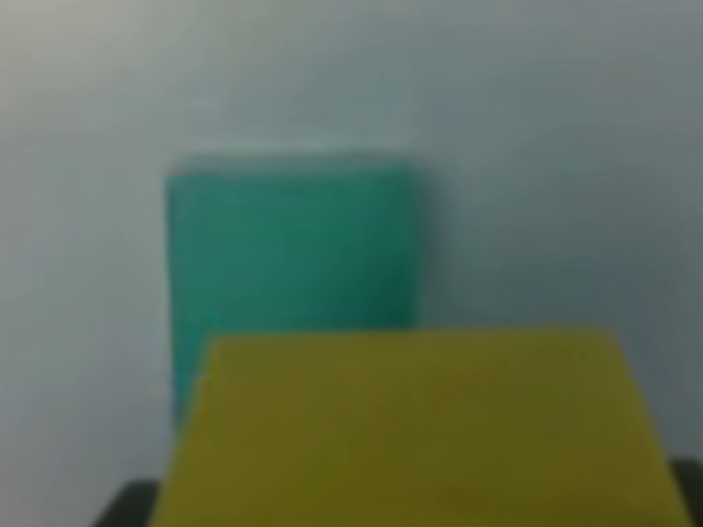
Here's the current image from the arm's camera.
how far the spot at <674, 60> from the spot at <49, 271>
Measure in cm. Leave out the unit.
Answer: 12.2
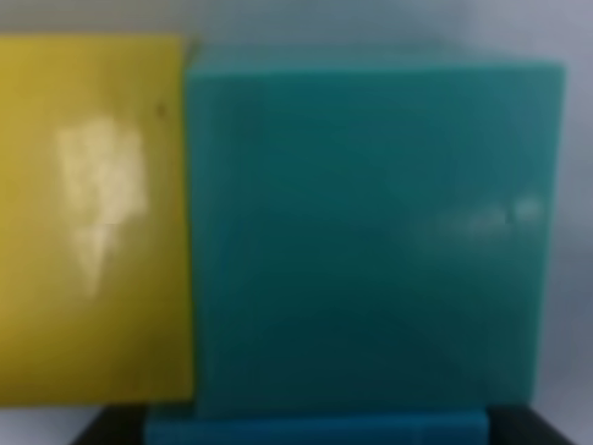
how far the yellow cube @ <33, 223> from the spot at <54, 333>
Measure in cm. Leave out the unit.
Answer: 1.3
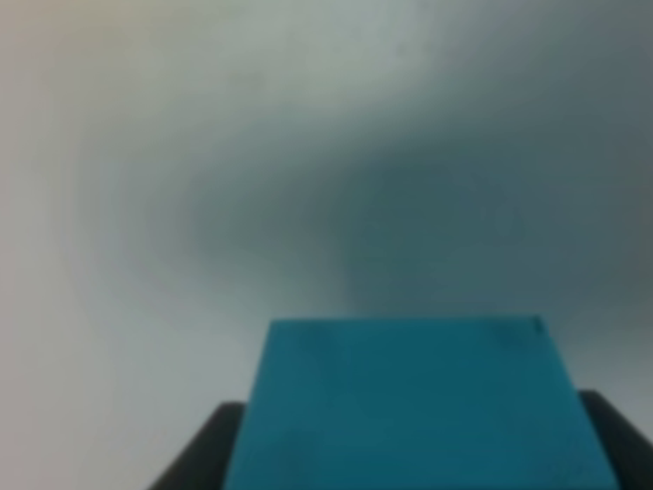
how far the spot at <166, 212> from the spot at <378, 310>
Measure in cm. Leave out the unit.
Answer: 4.6
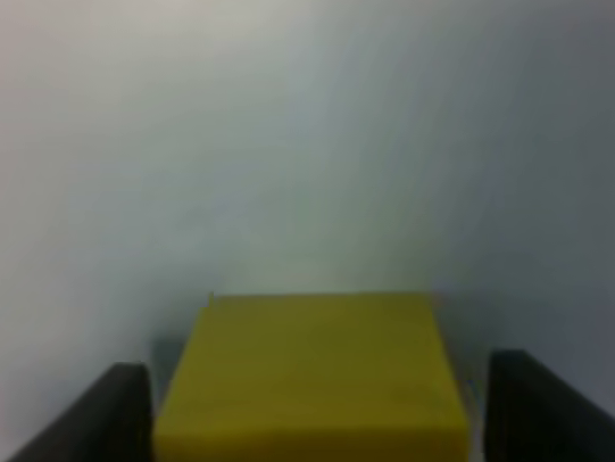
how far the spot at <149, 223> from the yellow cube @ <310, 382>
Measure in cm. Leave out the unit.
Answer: 3.9
